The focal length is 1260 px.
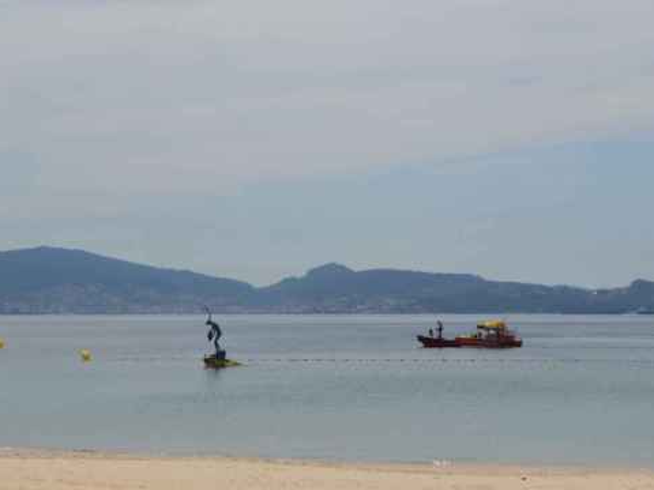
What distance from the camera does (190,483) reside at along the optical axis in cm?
2929

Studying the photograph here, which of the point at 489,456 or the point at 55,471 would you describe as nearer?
the point at 55,471

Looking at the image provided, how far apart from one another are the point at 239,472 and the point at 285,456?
11333 millimetres

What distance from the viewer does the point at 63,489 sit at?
27543 millimetres

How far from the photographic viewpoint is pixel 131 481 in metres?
29.6

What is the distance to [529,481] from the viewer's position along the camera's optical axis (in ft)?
104

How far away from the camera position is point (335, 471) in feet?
110

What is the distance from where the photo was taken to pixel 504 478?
3253 cm

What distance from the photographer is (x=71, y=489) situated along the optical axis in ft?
90.6

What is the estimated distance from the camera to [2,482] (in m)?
29.0

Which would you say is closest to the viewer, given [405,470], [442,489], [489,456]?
[442,489]

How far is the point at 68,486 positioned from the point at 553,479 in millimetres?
12587

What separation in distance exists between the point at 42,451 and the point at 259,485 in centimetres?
1634

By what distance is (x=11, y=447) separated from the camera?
46.3m

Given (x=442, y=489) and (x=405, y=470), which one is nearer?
(x=442, y=489)

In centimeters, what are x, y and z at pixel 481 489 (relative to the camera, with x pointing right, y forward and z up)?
(356, 2898, -564)

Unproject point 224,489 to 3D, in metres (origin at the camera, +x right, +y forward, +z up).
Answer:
(-2.30, 28.26, -5.48)

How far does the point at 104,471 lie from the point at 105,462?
133 inches

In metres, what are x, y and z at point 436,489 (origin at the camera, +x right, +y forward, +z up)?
(2.53, 29.07, -5.66)

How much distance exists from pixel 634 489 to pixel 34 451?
70.8 feet

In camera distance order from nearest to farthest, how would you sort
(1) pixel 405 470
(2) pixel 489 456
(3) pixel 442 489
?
(3) pixel 442 489 < (1) pixel 405 470 < (2) pixel 489 456

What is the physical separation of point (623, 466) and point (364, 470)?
34.2 feet
